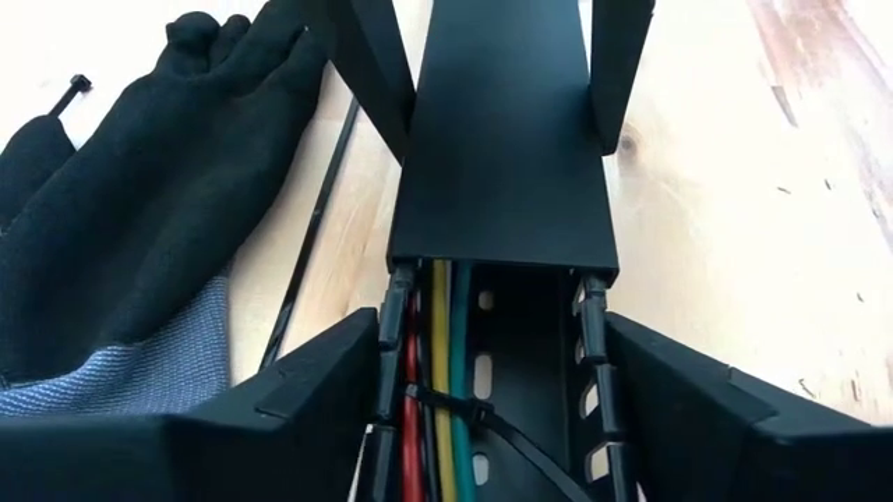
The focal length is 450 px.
Input: Sweeping the black ziptie at (468, 413) closer to the grey cuff at (154, 366): fingers go on which side of the black ziptie at (468, 413), right or left, in the camera view?
(A) left
(B) right
Output: B
Input: Taking error as where the robot ended minus where it should be, in image x increasing rightward: if it should be at the black ziptie at (468, 413) but ended at the grey cuff at (154, 366), is the error negative or positive?
(A) negative
(B) positive
Output: A
